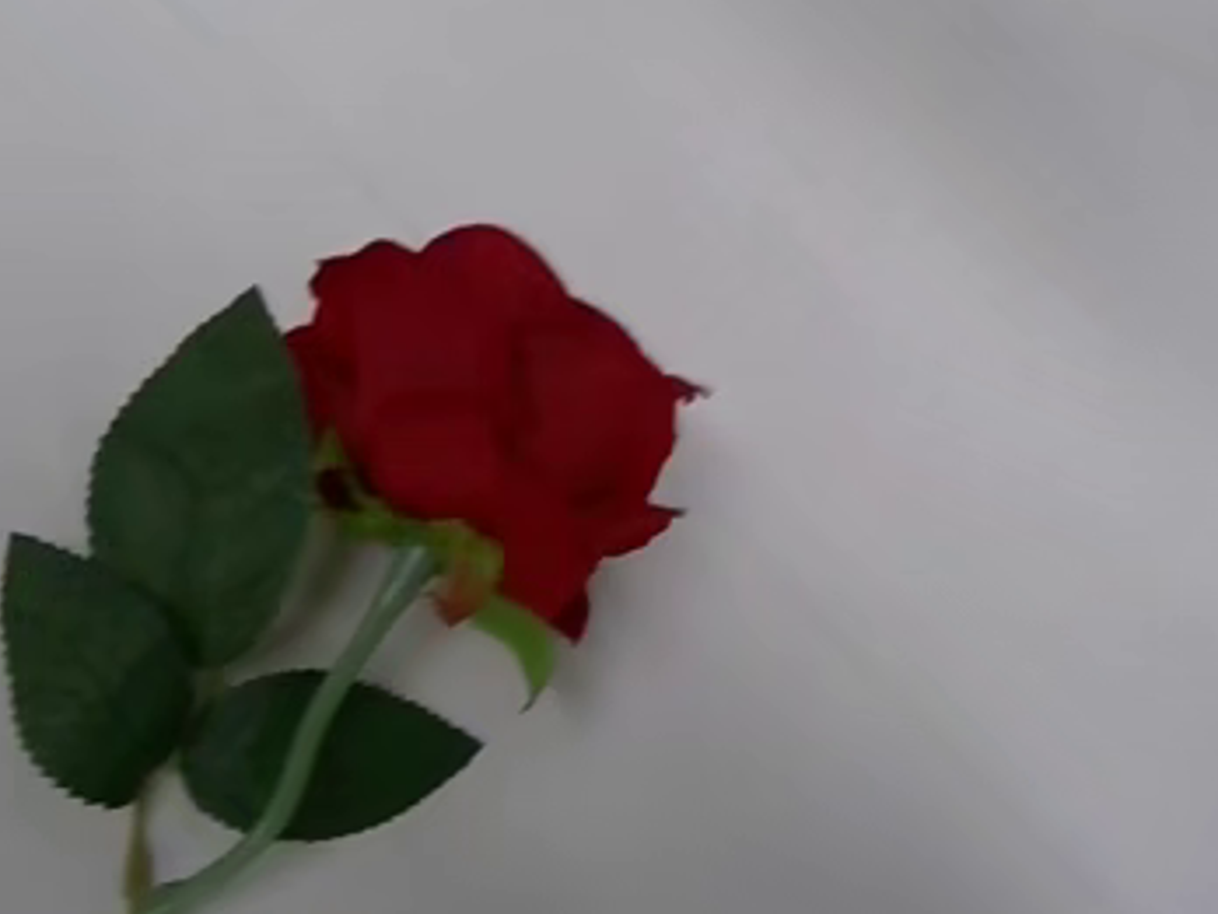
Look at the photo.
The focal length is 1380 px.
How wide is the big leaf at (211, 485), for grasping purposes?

Close to 47 millimetres.

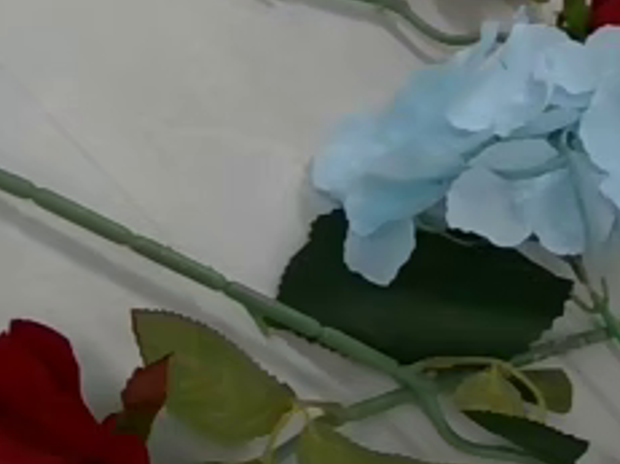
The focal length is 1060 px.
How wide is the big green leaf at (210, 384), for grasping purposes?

Close to 26 millimetres.

